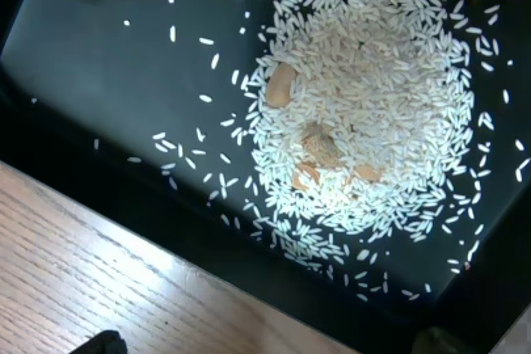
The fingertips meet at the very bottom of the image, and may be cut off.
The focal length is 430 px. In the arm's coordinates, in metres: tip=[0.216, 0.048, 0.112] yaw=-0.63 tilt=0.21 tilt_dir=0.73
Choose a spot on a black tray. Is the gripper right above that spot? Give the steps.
Black tray: pixel (36, 78)
Where the gripper would land: (255, 207)
Gap right in the image ≈ -0.101 m
Gap up in the image ≈ 0.062 m
Image right, in the arm's axes = (cos(yaw), sin(yaw)) = (cos(-0.63), sin(-0.63)) = (0.808, -0.589)
Image up, in the arm's axes = (-sin(yaw), cos(yaw)) = (0.589, 0.808)
Move = gap right · image right + gap up · image up = -0.101 · (0.808, -0.589) + 0.062 · (0.589, 0.808) = (-0.045, 0.110) m
New position = tip + move = (0.216, 0.048) + (-0.045, 0.110) = (0.171, 0.158) m
Distance to move = √((-0.045)² + 0.110²) = 0.119 m
Lined up (within 0.02 m)? 0.119 ≥ 0.02, so no
